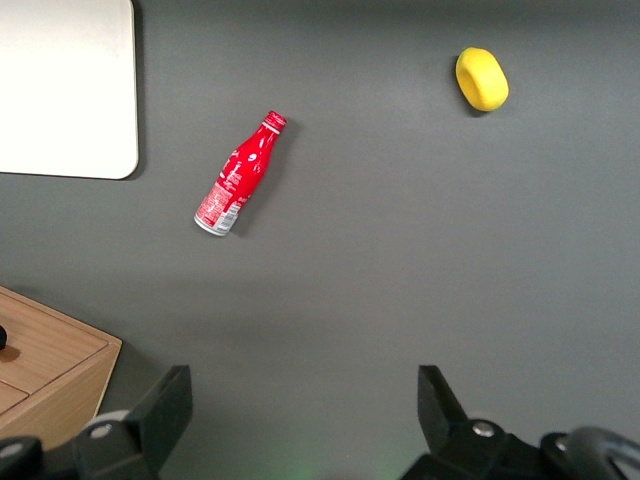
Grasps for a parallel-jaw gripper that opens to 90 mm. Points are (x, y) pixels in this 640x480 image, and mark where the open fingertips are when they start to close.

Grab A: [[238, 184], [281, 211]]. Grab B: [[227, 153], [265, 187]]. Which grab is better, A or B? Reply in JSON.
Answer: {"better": "B", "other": "finger_hits_object"}

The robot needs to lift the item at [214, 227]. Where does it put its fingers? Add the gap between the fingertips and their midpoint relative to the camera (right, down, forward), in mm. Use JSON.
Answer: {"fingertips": [[224, 158], [266, 186]], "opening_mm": 72, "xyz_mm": [-113, -96, 548]}

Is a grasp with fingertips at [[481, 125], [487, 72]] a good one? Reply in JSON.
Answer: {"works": false, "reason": "finger_hits_object"}

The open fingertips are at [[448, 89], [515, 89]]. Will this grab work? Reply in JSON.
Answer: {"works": true}

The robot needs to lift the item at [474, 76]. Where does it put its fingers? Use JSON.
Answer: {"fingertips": [[449, 99], [508, 64]]}

